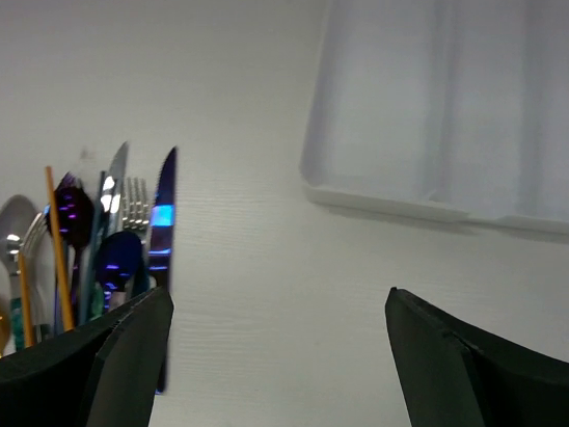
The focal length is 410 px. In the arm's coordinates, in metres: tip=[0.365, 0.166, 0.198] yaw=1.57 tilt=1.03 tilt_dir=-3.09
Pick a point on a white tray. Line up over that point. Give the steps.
White tray: at (467, 96)
Spot straight below the gripper: (299, 305)
Error right in the image ≈ 0.150 m
Error up in the image ≈ 0.178 m
Image right, in the arm's axes = (cos(yaw), sin(yaw)) = (cos(1.57), sin(1.57)) = (0.001, 1.000)
Image up, in the arm's axes = (-sin(yaw), cos(yaw)) = (-1.000, 0.001)
Move = error right × image right + error up × image up = 0.150 × (0.001, 1.000) + 0.178 × (-1.000, 0.001) = (-0.178, 0.150) m
New position = tip + move = (0.365, 0.166) + (-0.178, 0.150) = (0.187, 0.316) m
Distance to move = √((-0.178)² + 0.150²) = 0.233 m
Lined up already (within 0.02 m)? 0.233 ≥ 0.02, so no
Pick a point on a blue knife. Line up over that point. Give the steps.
Blue knife: at (163, 221)
Spot straight below the gripper: (299, 305)
Error right in the image ≈ -0.118 m
Error up in the image ≈ 0.073 m
Image right, in the arm's axes = (cos(yaw), sin(yaw)) = (cos(1.57), sin(1.57)) = (0.001, 1.000)
Image up, in the arm's axes = (-sin(yaw), cos(yaw)) = (-1.000, 0.001)
Move = error right × image right + error up × image up = -0.118 × (0.001, 1.000) + 0.073 × (-1.000, 0.001) = (-0.073, -0.118) m
New position = tip + move = (0.365, 0.166) + (-0.073, -0.118) = (0.292, 0.048) m
Distance to move = √((-0.073)² + (-0.118)²) = 0.139 m
Lined up already (within 0.02 m)? 0.139 ≥ 0.02, so no
